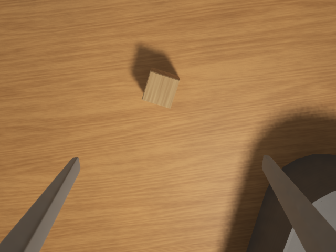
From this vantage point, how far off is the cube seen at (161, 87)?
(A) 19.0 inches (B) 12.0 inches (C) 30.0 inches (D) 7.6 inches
(D) 7.6 inches
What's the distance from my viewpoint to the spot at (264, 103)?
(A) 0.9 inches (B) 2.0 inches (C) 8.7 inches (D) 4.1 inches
(C) 8.7 inches
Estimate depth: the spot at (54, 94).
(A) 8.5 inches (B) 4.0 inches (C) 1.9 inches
(A) 8.5 inches
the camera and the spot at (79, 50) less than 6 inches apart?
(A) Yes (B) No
(B) No
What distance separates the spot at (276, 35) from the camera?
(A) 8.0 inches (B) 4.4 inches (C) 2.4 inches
(A) 8.0 inches
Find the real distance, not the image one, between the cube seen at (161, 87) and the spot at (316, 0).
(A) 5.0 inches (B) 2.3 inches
(A) 5.0 inches
